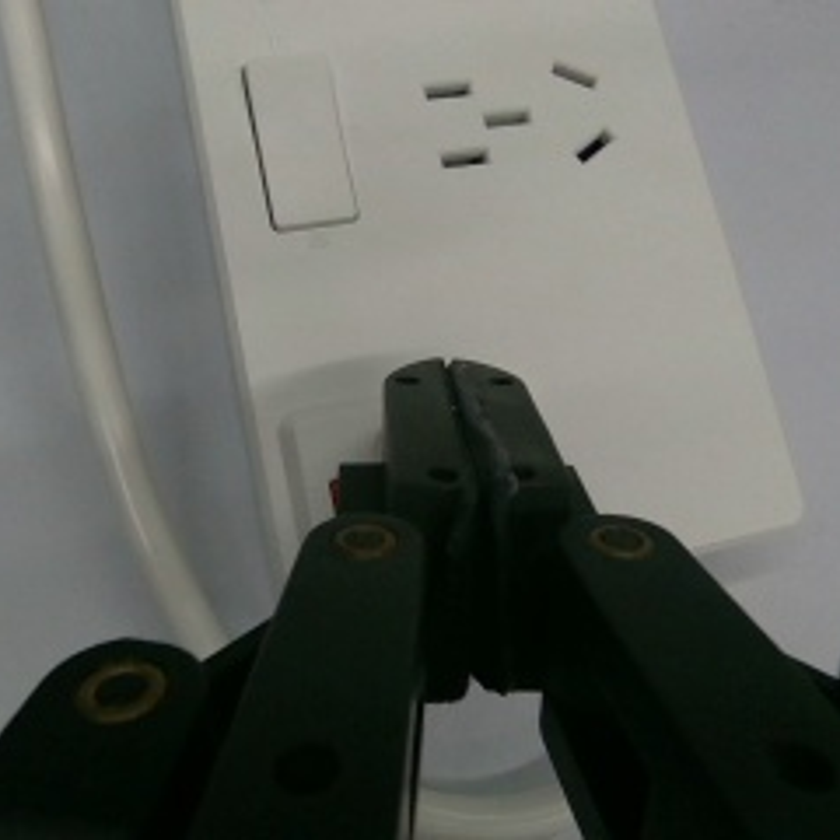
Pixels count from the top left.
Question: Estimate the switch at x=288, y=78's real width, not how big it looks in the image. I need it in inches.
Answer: About 0.5 inches.

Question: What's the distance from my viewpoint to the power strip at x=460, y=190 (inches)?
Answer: About 4.9 inches.

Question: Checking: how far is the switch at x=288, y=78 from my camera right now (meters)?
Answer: About 0.123 meters.

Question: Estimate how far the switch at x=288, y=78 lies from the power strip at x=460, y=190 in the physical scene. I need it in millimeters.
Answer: About 33 millimeters.

